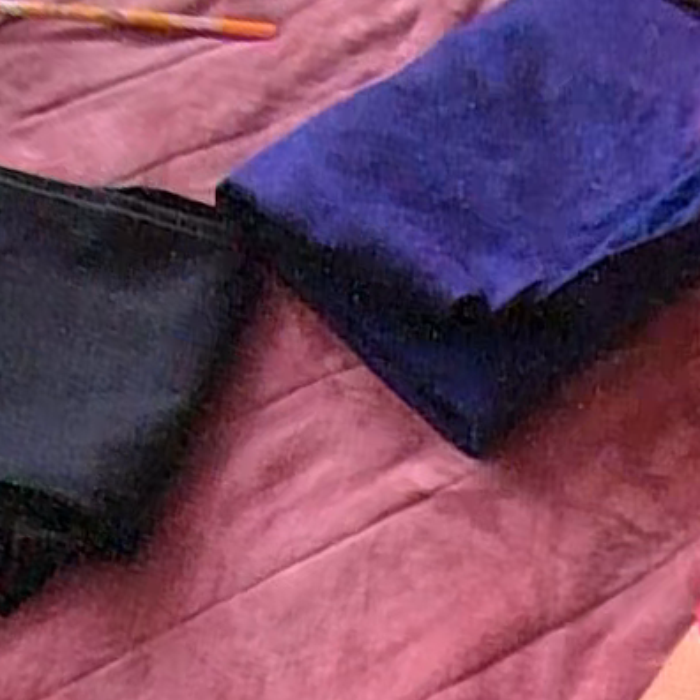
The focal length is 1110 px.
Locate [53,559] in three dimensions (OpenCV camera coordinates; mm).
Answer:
(-155, 110, 565)

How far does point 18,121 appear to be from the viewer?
2.563ft

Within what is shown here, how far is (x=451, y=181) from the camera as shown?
2.196 ft

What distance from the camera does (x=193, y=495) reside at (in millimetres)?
596

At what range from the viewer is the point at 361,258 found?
25.76 inches

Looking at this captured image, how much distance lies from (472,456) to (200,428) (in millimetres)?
156

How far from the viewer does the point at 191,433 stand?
2.035ft

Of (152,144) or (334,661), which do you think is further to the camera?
(152,144)

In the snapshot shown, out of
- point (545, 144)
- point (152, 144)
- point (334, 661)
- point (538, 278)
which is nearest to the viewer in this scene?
point (334, 661)

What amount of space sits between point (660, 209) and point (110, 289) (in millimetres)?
327

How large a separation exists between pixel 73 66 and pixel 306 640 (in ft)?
1.552

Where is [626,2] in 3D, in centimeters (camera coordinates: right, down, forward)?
(18.3, -23.0, 77.4)

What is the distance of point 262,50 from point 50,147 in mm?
170

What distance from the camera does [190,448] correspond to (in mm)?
614

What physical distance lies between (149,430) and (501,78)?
12.60 inches

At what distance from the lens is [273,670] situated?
1.796ft

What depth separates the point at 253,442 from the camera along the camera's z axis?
2.057 feet

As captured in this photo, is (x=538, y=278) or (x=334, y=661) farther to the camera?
(x=538, y=278)

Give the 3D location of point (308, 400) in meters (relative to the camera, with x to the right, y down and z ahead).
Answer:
(-0.025, 0.030, 0.650)

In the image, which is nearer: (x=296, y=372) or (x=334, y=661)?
(x=334, y=661)

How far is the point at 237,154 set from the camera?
76.0cm

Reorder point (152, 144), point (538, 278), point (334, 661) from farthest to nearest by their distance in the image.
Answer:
point (152, 144)
point (538, 278)
point (334, 661)

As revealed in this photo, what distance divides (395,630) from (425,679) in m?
0.031
